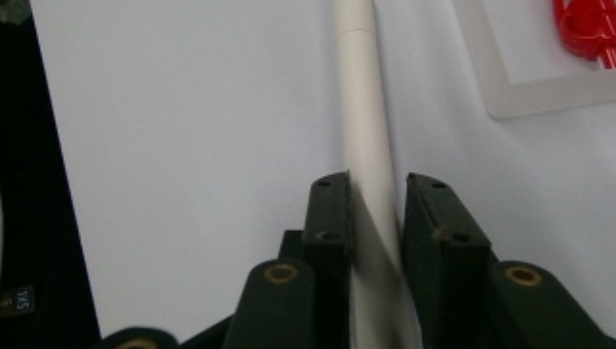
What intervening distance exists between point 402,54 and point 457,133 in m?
0.032

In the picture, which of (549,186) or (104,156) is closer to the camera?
(549,186)

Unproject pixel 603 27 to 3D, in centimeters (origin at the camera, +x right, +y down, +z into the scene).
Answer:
(8.4, -4.2, 11.2)

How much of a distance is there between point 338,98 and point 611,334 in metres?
0.095

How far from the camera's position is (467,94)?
0.122m

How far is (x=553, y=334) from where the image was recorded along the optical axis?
1.96 inches

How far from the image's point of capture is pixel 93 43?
150mm

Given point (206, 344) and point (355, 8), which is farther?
point (355, 8)

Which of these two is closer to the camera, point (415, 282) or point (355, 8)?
point (415, 282)

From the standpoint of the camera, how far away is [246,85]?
13.5cm

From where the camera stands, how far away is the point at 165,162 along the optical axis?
0.130m

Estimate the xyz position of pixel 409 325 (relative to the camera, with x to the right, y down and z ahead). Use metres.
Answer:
(0.021, 0.030, 0.083)

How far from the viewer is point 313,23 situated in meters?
0.140

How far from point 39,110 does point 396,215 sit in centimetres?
26.6

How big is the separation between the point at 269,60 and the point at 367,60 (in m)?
0.034

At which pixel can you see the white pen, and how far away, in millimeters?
[363, 110], 115 millimeters

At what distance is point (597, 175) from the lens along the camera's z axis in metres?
0.109

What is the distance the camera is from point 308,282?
0.204ft
